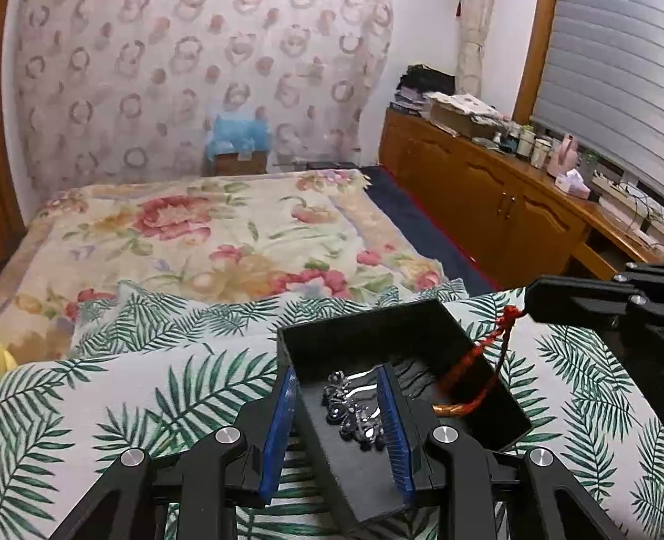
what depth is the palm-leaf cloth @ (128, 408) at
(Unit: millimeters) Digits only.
185
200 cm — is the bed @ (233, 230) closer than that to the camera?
yep
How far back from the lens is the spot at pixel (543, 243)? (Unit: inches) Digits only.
45.3
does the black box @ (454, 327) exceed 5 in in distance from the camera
yep
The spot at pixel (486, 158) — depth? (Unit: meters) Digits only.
1.373
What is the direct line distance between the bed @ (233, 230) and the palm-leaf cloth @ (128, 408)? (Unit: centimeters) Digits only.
78.7
